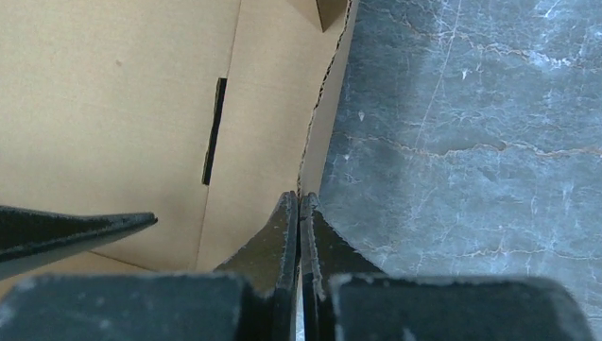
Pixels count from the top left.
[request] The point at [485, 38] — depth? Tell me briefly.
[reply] 0.205 m, roughly.
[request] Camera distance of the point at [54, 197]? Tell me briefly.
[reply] Approximately 0.255 m.
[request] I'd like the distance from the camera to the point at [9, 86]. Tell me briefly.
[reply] Looks like 0.249 m.
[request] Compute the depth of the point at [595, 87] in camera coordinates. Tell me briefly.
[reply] About 0.202 m.
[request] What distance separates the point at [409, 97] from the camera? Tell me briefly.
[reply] Roughly 0.217 m from the viewpoint.
